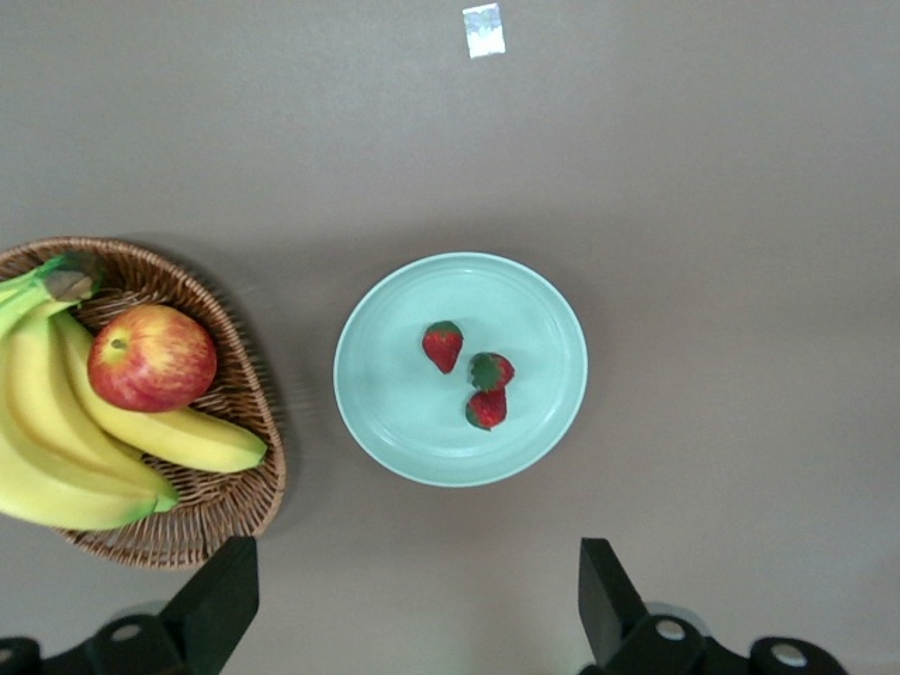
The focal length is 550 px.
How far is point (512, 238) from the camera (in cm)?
41.5
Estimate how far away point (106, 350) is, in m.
0.353
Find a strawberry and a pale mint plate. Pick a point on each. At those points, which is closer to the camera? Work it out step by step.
Strawberry: pixel (442, 341), depth ≈ 40.5 cm
Pale mint plate: pixel (401, 407), depth ≈ 45.1 cm
Compare the depths: 40.5 < 45.1
Closer: strawberry
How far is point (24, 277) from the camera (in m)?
0.336
